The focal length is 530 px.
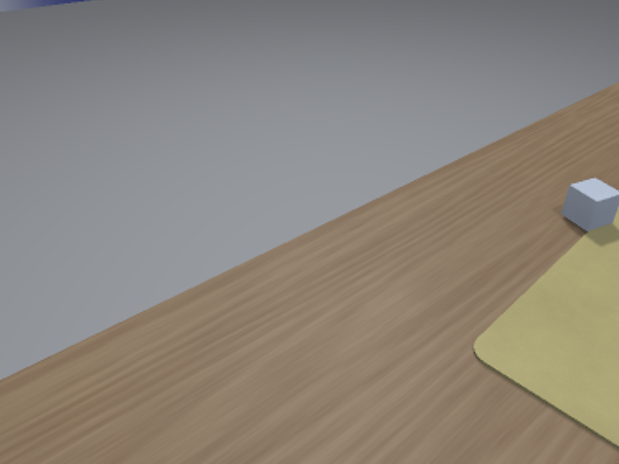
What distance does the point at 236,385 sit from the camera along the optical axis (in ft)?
0.947

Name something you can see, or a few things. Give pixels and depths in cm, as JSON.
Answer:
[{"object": "block", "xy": [591, 203], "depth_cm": 38.1}]

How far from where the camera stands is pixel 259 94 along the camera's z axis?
7.962 ft

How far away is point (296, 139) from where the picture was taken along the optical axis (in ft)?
6.669

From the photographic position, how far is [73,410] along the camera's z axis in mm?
281

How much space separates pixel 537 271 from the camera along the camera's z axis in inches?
14.11

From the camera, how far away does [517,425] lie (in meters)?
0.260

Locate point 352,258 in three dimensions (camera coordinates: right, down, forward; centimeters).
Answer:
(3.1, 1.9, 37.7)

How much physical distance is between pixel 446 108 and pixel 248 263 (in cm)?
208.0

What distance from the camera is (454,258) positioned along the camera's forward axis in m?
0.373

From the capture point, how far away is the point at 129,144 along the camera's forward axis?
201.9 centimetres

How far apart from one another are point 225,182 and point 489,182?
1.384 metres

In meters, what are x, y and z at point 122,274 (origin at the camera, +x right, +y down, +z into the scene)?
(-0.472, 0.109, 1.388)

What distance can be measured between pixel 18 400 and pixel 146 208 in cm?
141.0

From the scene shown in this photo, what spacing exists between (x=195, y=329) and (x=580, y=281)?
9.96 inches
